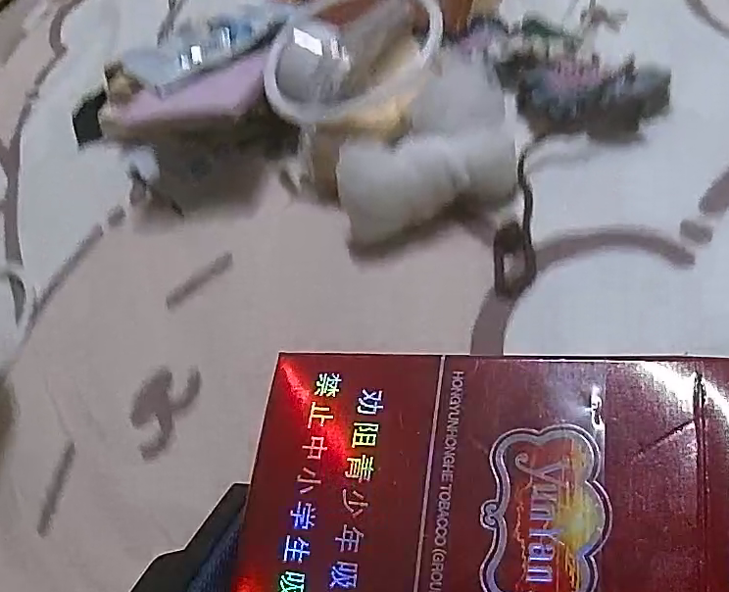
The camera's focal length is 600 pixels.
How much greater is the camera distance to the surface at <391, 215> than to the red cigarette pack @ <527, 495> (centimetres)? Use a full sentence.
The distance from the camera to the surface at <391, 215> minus the distance to the red cigarette pack @ <527, 495> comes out to 13.0 cm.
How far away does the surface at <690, 306> sit from the point where this was shot (centimetres)? Use a full sentence.
The camera sees the surface at <690, 306> at a depth of 16.6 cm.
Does the surface at <540, 394> or the surface at <133, 400> sit farther from the camera? Use a full sentence.
Seen from the camera, of the surface at <540, 394> and the surface at <133, 400> the further one is the surface at <133, 400>.
So how far away from us is the surface at <529, 547> in this picture (centimetres)? Use a full sentence.
The estimated depth of the surface at <529, 547> from the camera is 7.9 cm.
Along the viewing direction, how far away is the surface at <368, 485> (centimetres)? Use a full sentence.
The camera is separated from the surface at <368, 485> by 9.2 cm.
depth from camera for the surface at <613, 469>
(Unit: centimetres) Use a full sentence.
The surface at <613, 469> lies at roughly 8.1 cm from the camera.
